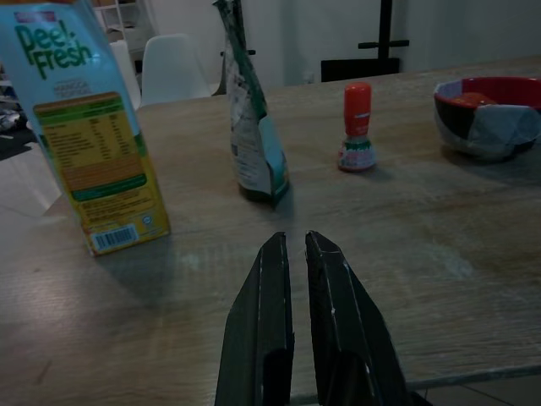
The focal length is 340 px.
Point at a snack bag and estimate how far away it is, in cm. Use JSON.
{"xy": [248, 128], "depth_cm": 28.3}
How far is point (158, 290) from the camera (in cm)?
24.7
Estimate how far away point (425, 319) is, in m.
0.202
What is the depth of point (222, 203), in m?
0.343
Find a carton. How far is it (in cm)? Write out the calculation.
Position in the image: (79, 128)
Edge pixels: (37, 139), (128, 97)
Apparent span = sqrt((128 - 37)**2 + (139 - 97)**2) = 100 px
Real span ~ 6.7 cm
Distance from the camera = focal length * real span / apparent span = 340 * 6.7 / 100 = 22.8 cm
